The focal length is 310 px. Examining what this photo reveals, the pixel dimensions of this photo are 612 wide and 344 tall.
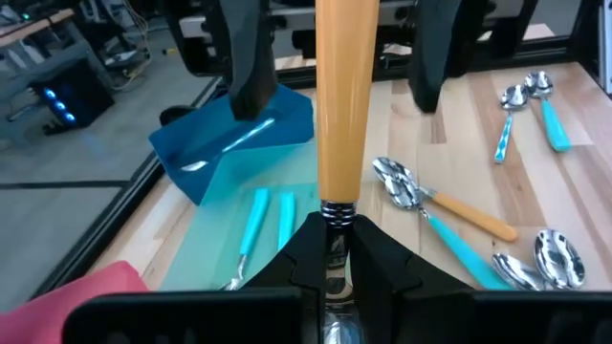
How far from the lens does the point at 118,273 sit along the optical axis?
34.6 cm

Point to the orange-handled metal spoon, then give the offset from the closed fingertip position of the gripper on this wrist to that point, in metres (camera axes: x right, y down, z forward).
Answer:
[341, 96], offset (-0.001, -0.041, -0.025)

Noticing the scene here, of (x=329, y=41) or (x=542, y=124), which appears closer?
(x=329, y=41)

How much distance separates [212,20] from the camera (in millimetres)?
147

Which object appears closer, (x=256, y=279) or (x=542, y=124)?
(x=256, y=279)

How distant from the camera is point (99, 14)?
3748mm

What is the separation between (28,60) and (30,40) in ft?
0.62

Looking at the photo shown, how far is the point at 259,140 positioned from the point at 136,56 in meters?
4.19

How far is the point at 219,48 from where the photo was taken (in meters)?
0.16

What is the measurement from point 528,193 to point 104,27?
4.83m

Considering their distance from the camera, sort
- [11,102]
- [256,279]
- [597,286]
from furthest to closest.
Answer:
1. [11,102]
2. [597,286]
3. [256,279]

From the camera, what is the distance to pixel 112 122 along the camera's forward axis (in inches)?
111.46

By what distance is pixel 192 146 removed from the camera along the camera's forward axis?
1.982 ft

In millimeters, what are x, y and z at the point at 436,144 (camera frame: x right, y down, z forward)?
(192, -46, 465)

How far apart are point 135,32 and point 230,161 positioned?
4.94 m

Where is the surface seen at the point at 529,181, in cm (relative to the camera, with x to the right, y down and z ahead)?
(27.2, 0.7, 38.0)

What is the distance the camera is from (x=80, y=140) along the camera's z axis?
8.900 feet

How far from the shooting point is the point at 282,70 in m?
0.76
